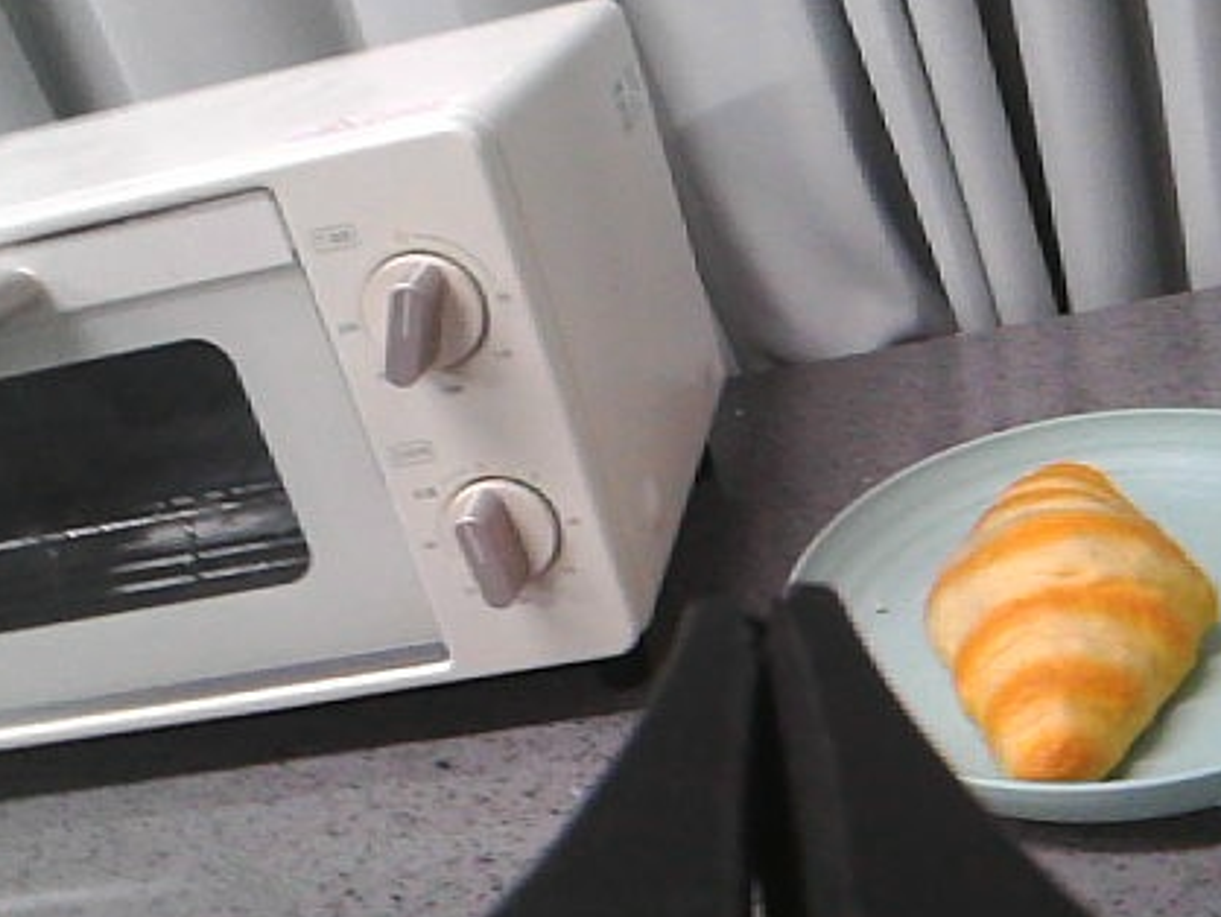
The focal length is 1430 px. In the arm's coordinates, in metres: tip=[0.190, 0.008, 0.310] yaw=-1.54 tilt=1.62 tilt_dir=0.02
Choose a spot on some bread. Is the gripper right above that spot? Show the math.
Bread: at (1067, 620)
Where the gripper would land: below the picture
Offset right in the picture ≈ 0.040 m
Offset up in the picture ≈ 0.244 m
Picture right, in the arm's axes = (cos(yaw), sin(yaw)) = (cos(-1.54), sin(-1.54)) = (0.031, -1.000)
Picture up, in the arm's axes = (-sin(yaw), cos(yaw)) = (1.000, 0.031)
Move = offset right · picture right + offset up · picture up = 0.040 · (0.031, -1.000) + 0.244 · (1.000, 0.031) = (0.245, -0.032) m
New position = tip + move = (0.190, 0.008) + (0.245, -0.032) = (0.435, -0.024) m
Distance to move = √(0.245² + (-0.032)²) = 0.247 m
Lined up (within 0.02 m)? 0.247 ≥ 0.02, so no
